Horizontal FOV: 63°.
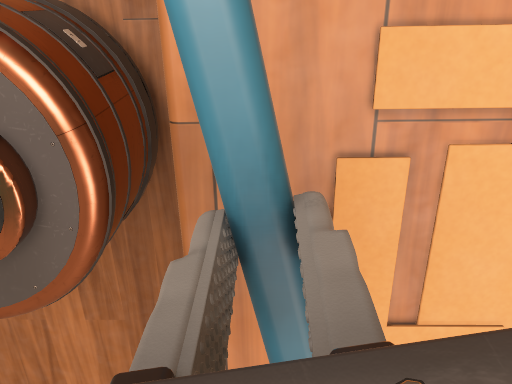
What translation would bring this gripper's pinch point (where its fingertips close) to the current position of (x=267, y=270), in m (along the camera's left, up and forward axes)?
(-0.001, -0.015, -0.005)

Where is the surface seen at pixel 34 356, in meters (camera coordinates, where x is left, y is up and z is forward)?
(0.759, -0.564, 1.442)

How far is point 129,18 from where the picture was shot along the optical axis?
98.4cm

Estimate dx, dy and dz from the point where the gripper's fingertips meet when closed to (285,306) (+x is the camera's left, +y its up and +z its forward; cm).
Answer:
(-0.7, -3.0, 0.1)

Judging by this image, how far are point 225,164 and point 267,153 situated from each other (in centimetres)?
1.4

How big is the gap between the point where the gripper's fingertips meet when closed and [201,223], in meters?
0.024

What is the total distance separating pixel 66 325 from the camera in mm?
1381

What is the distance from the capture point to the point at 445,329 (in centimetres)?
34.5

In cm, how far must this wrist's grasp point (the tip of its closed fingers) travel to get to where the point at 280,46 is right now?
15.0

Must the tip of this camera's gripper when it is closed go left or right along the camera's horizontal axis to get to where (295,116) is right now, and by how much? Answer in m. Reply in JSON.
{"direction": "right", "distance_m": 0.023}

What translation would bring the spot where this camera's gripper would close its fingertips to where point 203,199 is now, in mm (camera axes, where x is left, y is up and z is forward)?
(42, 7, 155)

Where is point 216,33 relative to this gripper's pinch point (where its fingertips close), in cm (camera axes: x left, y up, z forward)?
(1.4, 5.5, -3.7)

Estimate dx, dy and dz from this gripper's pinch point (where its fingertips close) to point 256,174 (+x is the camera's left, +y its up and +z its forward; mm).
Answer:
(3, 17, -20)

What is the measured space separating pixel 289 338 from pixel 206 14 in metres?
0.116

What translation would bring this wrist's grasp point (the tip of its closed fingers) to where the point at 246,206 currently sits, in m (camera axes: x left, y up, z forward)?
(0.006, 0.007, -0.015)

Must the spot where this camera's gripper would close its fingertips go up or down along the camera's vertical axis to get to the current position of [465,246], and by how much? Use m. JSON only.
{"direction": "down", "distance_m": 0.029}

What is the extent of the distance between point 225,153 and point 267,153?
0.043ft

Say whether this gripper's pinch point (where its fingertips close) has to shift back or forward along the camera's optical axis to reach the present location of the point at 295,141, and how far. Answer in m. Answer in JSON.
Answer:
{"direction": "forward", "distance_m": 0.135}

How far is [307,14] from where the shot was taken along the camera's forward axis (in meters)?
0.254

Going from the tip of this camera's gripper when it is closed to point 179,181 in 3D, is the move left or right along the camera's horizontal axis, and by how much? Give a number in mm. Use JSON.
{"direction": "left", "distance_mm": 58}
